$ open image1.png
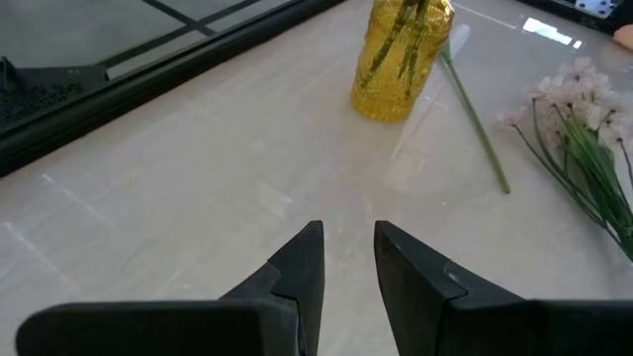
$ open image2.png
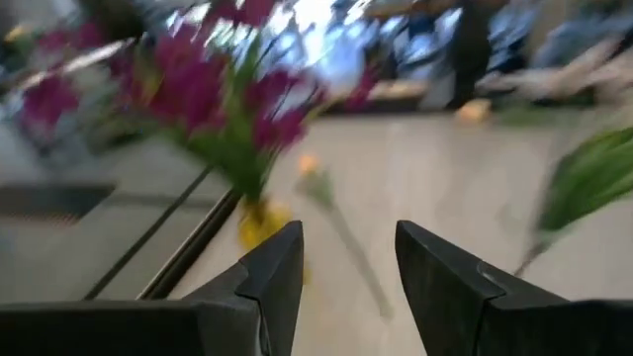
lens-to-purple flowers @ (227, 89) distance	247 millimeters
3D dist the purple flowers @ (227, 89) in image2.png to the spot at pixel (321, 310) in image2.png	263 millimeters
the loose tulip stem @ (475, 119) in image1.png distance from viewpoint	339 millimeters
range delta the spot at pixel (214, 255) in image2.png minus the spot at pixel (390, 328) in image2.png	145 millimeters
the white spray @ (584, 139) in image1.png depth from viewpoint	296 millimeters
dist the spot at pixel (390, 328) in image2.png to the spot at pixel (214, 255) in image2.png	278 millimeters
